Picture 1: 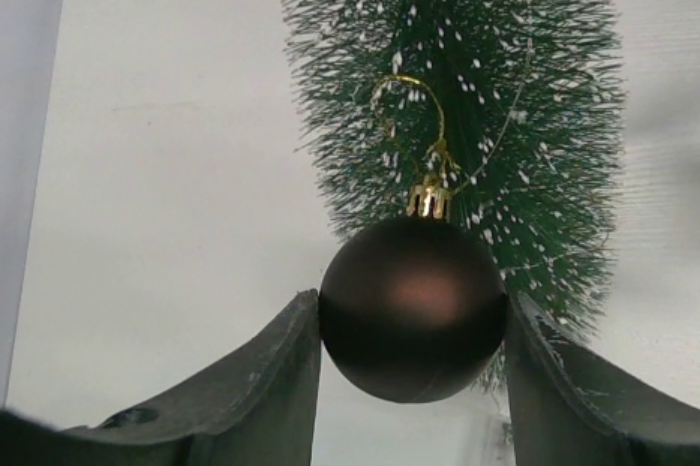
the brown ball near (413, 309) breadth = 4.4 cm.
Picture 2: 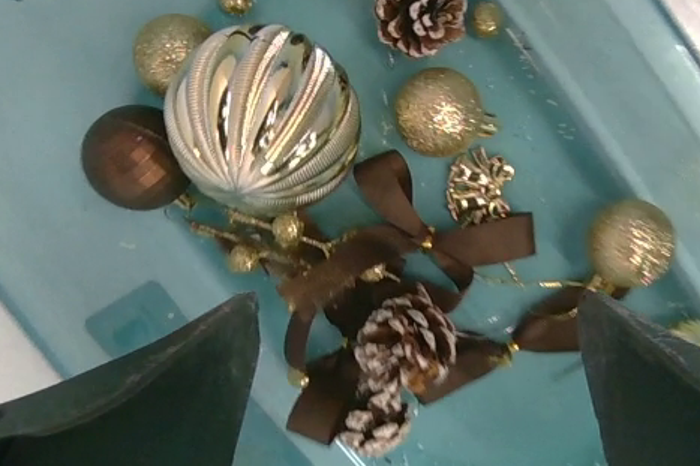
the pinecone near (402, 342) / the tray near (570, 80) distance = 13.8 cm.
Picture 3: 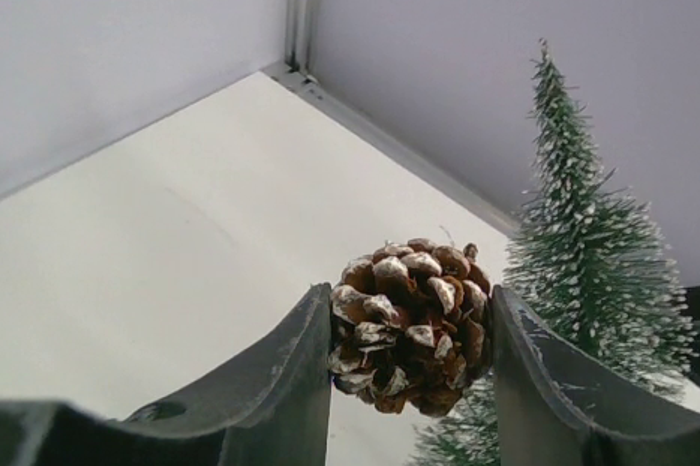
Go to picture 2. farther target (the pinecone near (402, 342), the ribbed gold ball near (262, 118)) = The pinecone.
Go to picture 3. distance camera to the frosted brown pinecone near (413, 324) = 12.9 cm.
